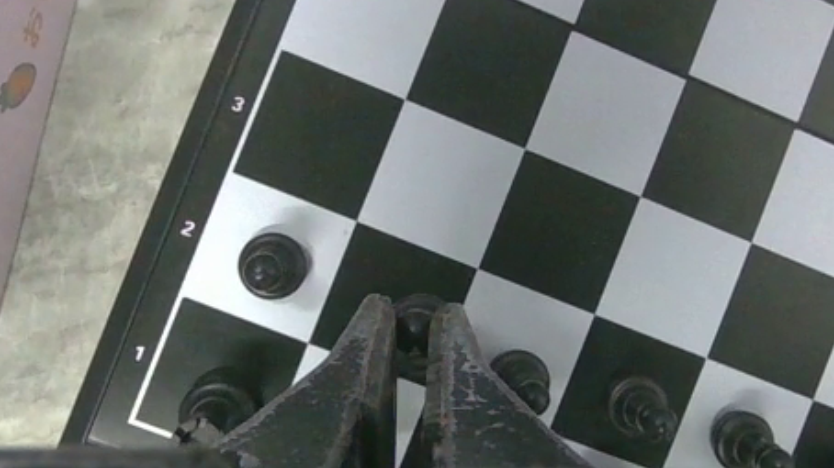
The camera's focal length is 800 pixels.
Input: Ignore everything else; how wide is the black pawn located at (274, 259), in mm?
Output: 16 mm.
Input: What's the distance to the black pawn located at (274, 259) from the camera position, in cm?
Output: 18.5 cm.
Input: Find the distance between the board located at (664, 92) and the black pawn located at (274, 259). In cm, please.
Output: 10.4 cm.
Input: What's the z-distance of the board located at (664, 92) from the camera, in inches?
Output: 7.8 in.
